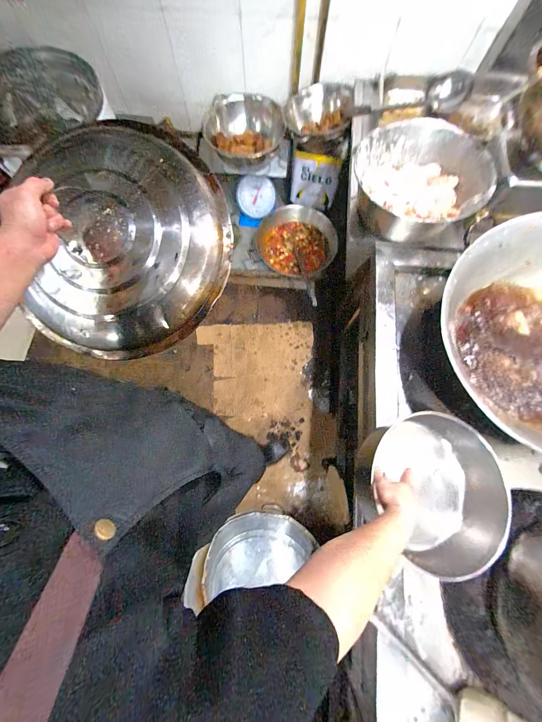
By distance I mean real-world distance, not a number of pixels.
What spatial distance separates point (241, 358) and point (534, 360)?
1.209 meters

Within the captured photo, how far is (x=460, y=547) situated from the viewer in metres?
0.571

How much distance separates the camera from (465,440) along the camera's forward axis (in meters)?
0.597

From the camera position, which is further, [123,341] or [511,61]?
[511,61]

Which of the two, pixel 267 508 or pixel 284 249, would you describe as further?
pixel 284 249

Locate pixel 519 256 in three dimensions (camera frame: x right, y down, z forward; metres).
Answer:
(0.641, -0.270, 0.685)

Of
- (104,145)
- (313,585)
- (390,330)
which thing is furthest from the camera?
(390,330)

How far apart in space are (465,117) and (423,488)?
1360 mm

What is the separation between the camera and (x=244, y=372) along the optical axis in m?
1.516

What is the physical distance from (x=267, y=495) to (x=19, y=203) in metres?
1.341

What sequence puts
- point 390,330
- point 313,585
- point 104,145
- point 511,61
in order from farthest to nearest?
point 511,61 → point 390,330 → point 104,145 → point 313,585

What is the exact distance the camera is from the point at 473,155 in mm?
825

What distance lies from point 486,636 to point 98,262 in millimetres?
1061

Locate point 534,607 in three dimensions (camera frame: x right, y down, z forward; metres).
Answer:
(0.455, 0.426, 0.458)

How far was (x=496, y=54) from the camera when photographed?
3.568 feet

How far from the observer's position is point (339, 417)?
140.4 centimetres

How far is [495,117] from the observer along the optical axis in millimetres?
1013

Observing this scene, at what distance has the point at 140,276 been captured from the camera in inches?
20.10

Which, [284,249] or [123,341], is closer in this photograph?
[123,341]

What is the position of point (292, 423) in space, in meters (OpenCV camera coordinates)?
(0.116, 0.332, 1.402)

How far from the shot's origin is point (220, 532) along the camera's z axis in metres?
1.115

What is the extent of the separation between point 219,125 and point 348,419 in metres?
1.619

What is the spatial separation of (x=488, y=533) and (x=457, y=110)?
142.1cm
